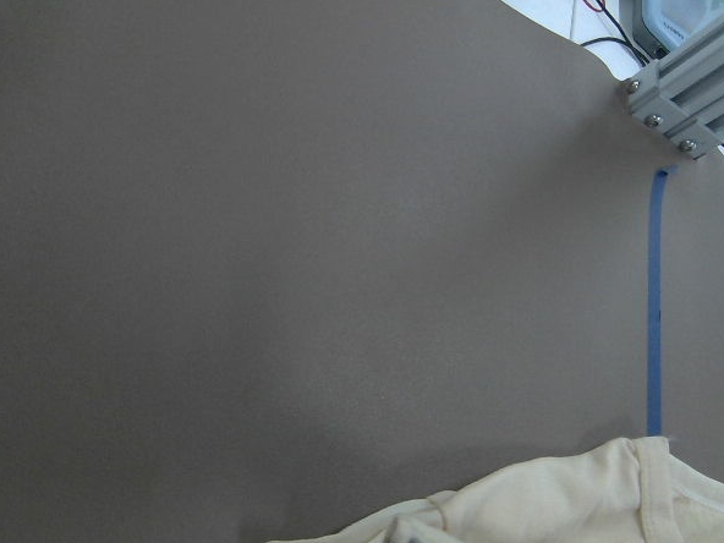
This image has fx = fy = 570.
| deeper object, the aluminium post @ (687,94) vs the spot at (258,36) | the aluminium post @ (687,94) |
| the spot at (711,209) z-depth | 15.1 inches |
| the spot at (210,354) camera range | 7.8 inches |
